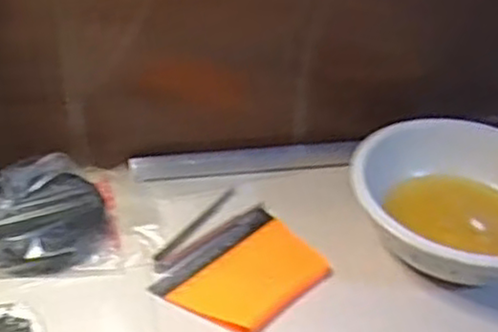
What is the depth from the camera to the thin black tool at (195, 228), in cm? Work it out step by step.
Edges: (153, 262), (235, 189)
True span across the view ≈ 13.6 cm
Apparent span = √((235 − 153)² + (262 − 189)²) = 110 px
Focal length ≈ 710 px
Depth = focal length × true span / apparent span = 710 × 13.6 / 110 = 87.8 cm
